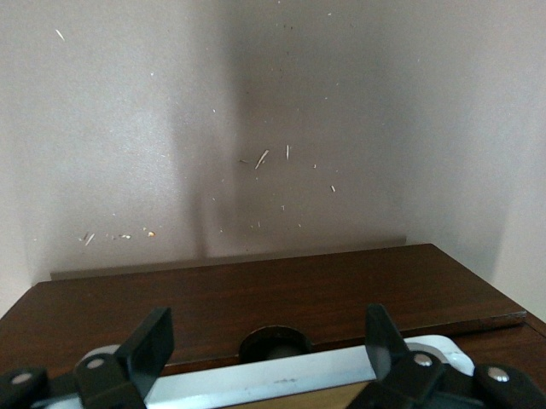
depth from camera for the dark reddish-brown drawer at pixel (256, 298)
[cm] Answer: Approximately 22.4 centimeters
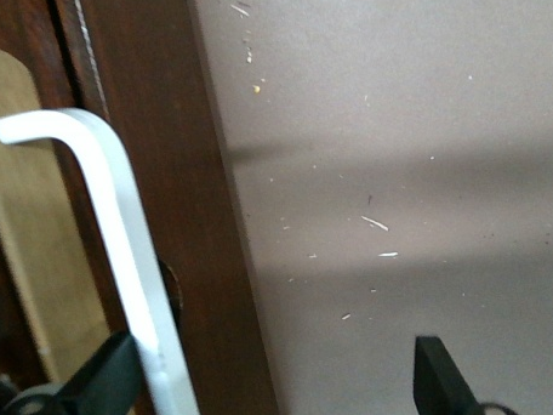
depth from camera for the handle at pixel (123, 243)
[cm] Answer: Approximately 13.7 centimeters
